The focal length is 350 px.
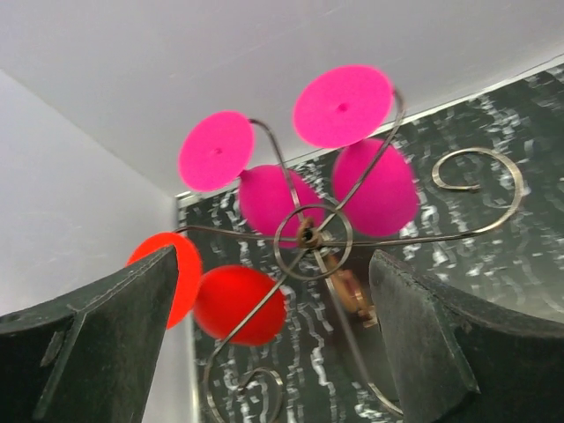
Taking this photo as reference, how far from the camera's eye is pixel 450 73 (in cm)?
58.3

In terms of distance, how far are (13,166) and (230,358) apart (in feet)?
1.33

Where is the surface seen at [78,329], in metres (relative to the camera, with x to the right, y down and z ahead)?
(-0.044, 0.026, 0.077)

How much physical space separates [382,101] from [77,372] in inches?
9.17

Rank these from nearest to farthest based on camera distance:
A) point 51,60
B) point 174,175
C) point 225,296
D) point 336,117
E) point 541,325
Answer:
1. point 541,325
2. point 336,117
3. point 225,296
4. point 51,60
5. point 174,175

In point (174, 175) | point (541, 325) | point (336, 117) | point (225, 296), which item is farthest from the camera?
point (174, 175)

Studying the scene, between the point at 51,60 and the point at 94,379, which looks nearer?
the point at 94,379

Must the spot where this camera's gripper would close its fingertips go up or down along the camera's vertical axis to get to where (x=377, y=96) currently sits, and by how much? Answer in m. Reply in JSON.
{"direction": "up", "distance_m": 0.102}

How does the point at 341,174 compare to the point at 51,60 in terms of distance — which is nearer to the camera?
the point at 341,174

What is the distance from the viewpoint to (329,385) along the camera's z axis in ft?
1.60

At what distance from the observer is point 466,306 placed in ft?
0.28

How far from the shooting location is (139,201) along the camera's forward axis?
638 mm

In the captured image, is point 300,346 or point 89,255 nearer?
point 89,255

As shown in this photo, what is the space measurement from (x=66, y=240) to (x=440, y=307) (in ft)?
1.60

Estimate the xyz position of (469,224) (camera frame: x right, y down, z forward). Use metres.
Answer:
(0.290, 0.016, 0.513)

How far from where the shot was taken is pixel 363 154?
30.0 cm

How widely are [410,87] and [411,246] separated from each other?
278 millimetres

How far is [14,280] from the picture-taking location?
0.37 metres

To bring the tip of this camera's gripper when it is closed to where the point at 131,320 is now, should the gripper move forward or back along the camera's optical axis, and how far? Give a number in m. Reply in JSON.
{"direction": "back", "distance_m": 0.045}

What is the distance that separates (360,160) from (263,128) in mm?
341

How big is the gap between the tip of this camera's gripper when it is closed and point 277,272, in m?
0.45

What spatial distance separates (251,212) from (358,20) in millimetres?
335

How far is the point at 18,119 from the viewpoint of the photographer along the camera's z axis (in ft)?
1.45

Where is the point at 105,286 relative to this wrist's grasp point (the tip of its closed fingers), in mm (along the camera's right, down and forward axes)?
(-47, 2, -51)

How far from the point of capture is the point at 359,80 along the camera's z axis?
0.26m

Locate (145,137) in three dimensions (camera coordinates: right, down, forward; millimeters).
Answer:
(-224, -131, 594)

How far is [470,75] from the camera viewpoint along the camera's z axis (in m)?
0.59
